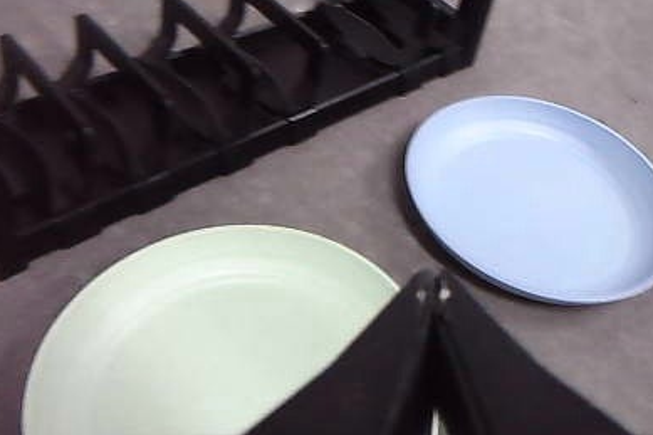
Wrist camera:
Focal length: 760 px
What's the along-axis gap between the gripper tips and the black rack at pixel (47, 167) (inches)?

12.1 inches ahead.

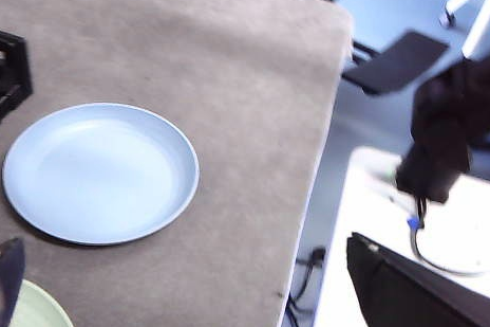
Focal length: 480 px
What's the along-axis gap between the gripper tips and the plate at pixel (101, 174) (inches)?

14.6 inches ahead.

